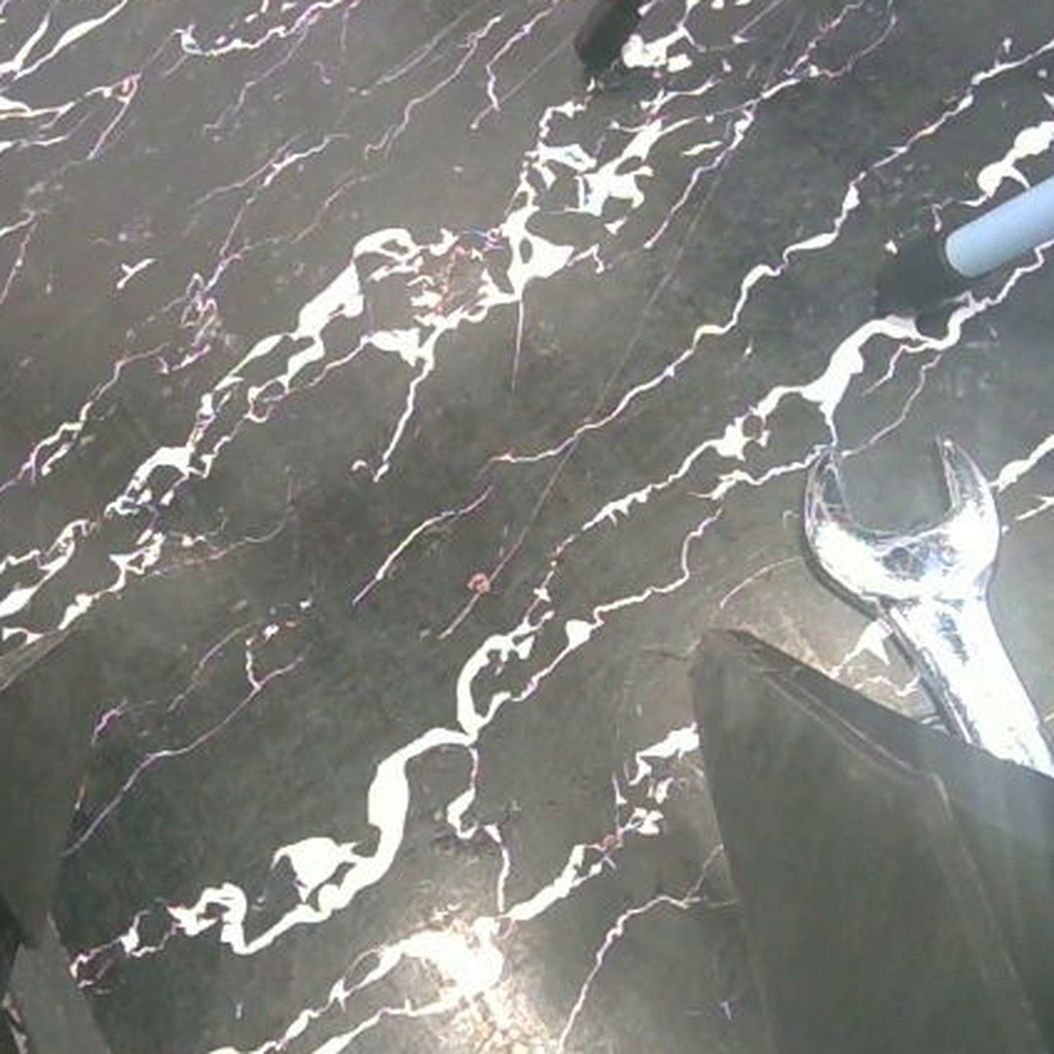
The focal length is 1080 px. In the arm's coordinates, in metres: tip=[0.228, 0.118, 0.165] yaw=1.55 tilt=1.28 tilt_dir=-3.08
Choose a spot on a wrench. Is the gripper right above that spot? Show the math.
Wrench: at (913, 575)
Going straight down, the gripper lands at: (563, 799)
Offset right in the picture ≈ 0.094 m
Offset up in the picture ≈ 0.049 m
Picture right, in the arm's axes = (cos(yaw), sin(yaw)) = (cos(1.55), sin(1.55)) = (0.021, 1.000)
Picture up, in the arm's axes = (-sin(yaw), cos(yaw)) = (-1.000, 0.021)
Move = offset right · picture right + offset up · picture up = 0.094 · (0.021, 1.000) + 0.049 · (-1.000, 0.021) = (-0.047, 0.095) m
Target = tip + move = (0.228, 0.118) + (-0.047, 0.095) = (0.181, 0.213) m
Length of the move = √((-0.047)² + 0.095²) = 0.106 m
Lined up (within 0.02 m)? 0.106 ≥ 0.02, so no
